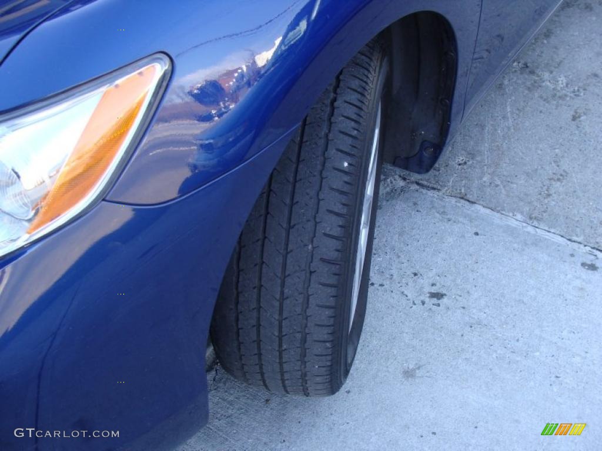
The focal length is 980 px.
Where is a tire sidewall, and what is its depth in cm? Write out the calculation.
Location: (361, 189)
Edge pixels: (342, 383), (383, 49)
Size in pixels = sqrt((383 - 342)^2 + (383 - 49)^2) = 337 px
Actual size ≈ 58.7 cm
Depth = focal length * actual size / size in pixels = 980 * 58.7 / 337 = 170.7 cm
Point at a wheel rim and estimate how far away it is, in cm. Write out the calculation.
Location: (365, 217)
Edge pixels: (349, 330), (380, 101)
Size in pixels = sqrt((380 - 349)^2 + (330 - 101)^2) = 231 px
Actual size ≈ 44.1 cm
Depth = focal length * actual size / size in pixels = 980 * 44.1 / 231 = 187.1 cm
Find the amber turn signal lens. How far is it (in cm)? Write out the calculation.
Location: (97, 144)
Edge pixels: (32, 232), (151, 65)
Size in pixels = sqrt((151 - 32)^2 + (232 - 65)^2) = 205 px
Actual size ≈ 26.4 cm
Depth = focal length * actual size / size in pixels = 980 * 26.4 / 205 = 126.2 cm
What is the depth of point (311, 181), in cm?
153.5
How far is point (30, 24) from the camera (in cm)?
128.2
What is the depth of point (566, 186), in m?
2.284
